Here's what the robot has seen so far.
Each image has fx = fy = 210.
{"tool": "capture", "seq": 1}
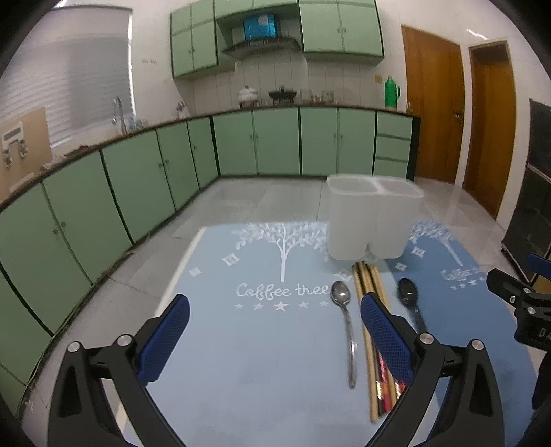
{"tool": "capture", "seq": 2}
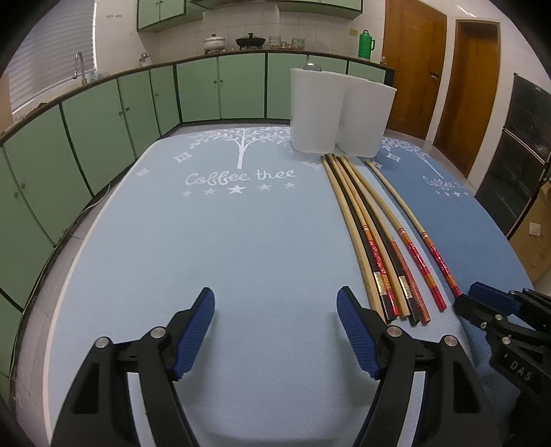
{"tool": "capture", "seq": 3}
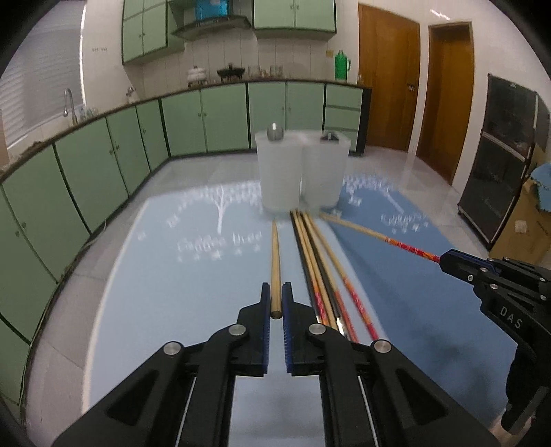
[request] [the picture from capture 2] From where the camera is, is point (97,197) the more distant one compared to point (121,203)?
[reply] yes
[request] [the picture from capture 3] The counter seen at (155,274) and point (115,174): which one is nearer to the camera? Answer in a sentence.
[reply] Of the counter seen at (155,274) and point (115,174), nearest the camera position is the counter seen at (155,274).
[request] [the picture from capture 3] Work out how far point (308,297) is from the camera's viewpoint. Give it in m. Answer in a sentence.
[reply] The distance between the lens and point (308,297) is 0.24 m.
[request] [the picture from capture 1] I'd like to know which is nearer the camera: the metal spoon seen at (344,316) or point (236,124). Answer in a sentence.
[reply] Looking at the metal spoon seen at (344,316) and point (236,124), what sits nearer the lens is the metal spoon seen at (344,316).
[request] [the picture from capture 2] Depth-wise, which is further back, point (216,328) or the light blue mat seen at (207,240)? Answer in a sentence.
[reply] Looking at point (216,328) and the light blue mat seen at (207,240), the one further back is the light blue mat seen at (207,240).
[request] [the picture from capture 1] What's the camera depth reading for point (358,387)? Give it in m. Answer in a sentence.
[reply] Point (358,387) lies at roughly 0.17 m from the camera.
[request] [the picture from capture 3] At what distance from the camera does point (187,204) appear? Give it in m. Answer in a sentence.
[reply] The camera sees point (187,204) at a depth of 0.39 m.
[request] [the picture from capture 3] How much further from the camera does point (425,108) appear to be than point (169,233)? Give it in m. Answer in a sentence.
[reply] The front-to-back separation from point (169,233) back to point (425,108) is 1.53 m.
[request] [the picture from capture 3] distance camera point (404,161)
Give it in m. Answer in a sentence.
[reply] The camera is separated from point (404,161) by 2.12 m.
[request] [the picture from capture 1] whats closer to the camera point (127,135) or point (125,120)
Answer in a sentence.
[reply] Of point (125,120) and point (127,135), the one nearer the lens is point (127,135).
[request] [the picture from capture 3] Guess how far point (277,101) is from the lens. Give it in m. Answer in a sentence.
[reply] The range from the camera to point (277,101) is 1.71 m.
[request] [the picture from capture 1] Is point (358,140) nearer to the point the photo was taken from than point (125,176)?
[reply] no
